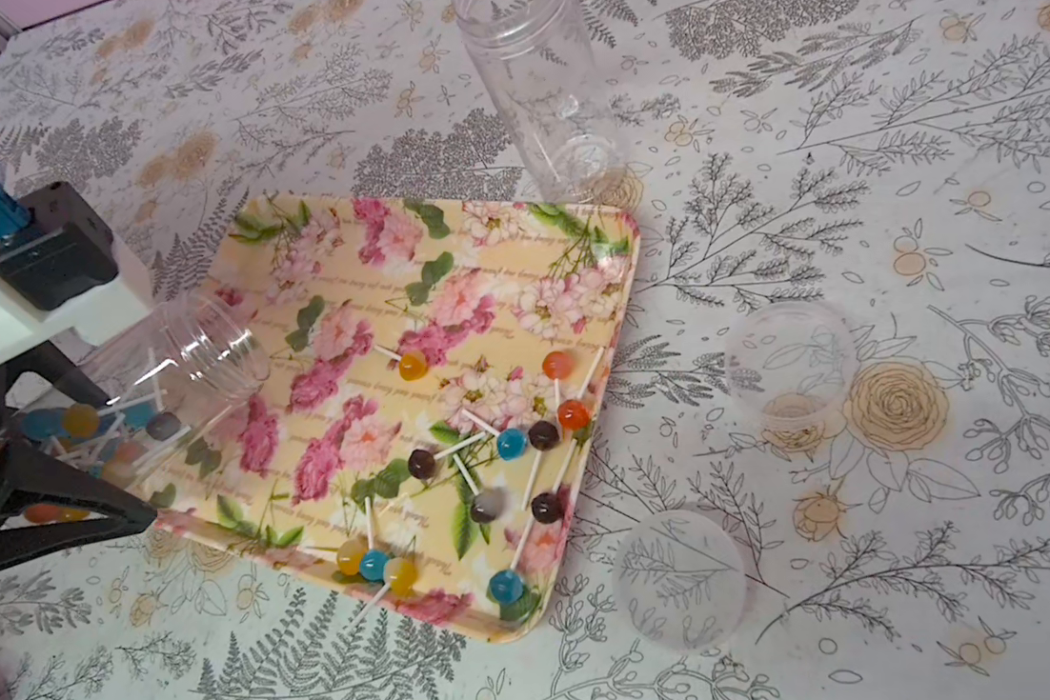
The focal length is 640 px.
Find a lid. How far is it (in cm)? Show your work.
Location: (678, 565)
Edges: (624, 594), (742, 566)
Size in the image = √((742 − 624)² + (594 − 566)²) = 121 px
True size ≈ 5.2 cm
Depth = focal length × true size / size in the image = 640 × 5.2 / 121 = 27.5 cm
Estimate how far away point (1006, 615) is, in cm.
23.7
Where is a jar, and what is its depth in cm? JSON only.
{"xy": [519, 17], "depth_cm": 27.1}
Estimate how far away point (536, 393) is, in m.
0.331
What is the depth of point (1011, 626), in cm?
23.6
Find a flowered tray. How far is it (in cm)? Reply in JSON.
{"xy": [354, 279], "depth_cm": 40.6}
